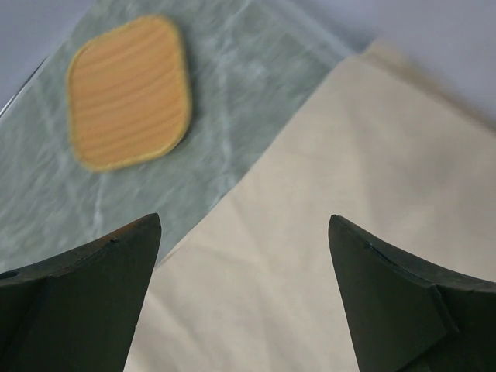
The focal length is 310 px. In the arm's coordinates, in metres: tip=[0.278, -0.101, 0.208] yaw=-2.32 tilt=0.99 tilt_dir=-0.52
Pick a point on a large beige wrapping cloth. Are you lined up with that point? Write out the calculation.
Large beige wrapping cloth: pixel (380, 151)
Where the gripper would land if it went straight down: (311, 214)
Gap right in the picture ≈ 0.073 m
Gap up in the picture ≈ 0.067 m
Picture right, in the arm's axes = (cos(yaw), sin(yaw)) = (cos(-2.32), sin(-2.32)) = (-0.681, -0.732)
Picture up, in the arm's axes = (-sin(yaw), cos(yaw)) = (0.732, -0.681)
Move = gap right · picture right + gap up · picture up = 0.073 · (-0.681, -0.732) + 0.067 · (0.732, -0.681) = (-0.001, -0.099) m
Goal = tip + move = (0.278, -0.101) + (-0.001, -0.099) = (0.277, -0.200) m
Distance to move = √((-0.001)² + (-0.099)²) = 0.099 m
Lined up (within 0.02 m)? 0.099 ≥ 0.02, so no
